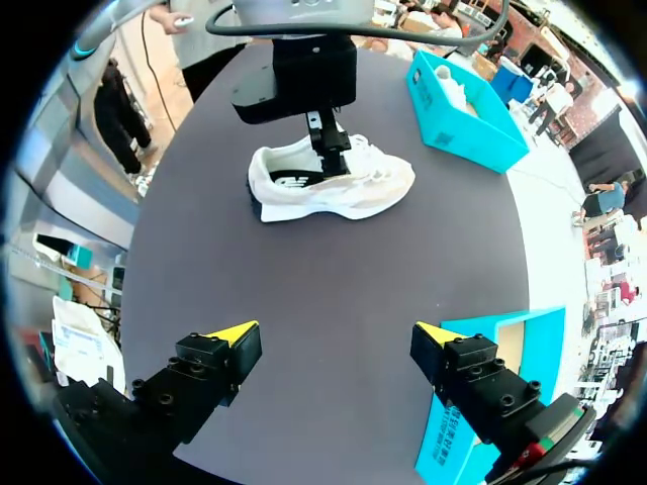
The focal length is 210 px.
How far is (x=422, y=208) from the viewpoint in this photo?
399mm

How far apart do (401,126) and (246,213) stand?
0.422 m

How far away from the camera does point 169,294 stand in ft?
0.945

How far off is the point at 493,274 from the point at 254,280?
49.4 cm

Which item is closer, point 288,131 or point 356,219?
point 356,219

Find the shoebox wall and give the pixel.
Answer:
(446,437)

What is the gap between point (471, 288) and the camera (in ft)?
1.215

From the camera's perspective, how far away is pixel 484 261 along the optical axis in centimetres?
39.3

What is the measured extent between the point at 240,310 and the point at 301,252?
0.140 m

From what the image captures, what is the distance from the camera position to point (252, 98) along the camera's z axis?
0.139 m

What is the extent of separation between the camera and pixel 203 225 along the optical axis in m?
0.330

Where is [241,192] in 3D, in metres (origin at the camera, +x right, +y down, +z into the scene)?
(-0.178, -0.104, 0.356)

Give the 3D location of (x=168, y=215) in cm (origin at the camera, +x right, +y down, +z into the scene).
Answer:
(-33.7, -6.5, 32.3)

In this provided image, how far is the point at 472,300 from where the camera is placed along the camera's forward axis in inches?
14.34

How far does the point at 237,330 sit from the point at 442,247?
1.273 feet

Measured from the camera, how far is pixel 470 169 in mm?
461

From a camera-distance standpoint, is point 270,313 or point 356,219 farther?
point 356,219

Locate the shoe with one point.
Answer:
(333, 187)

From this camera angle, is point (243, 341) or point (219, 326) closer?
point (243, 341)
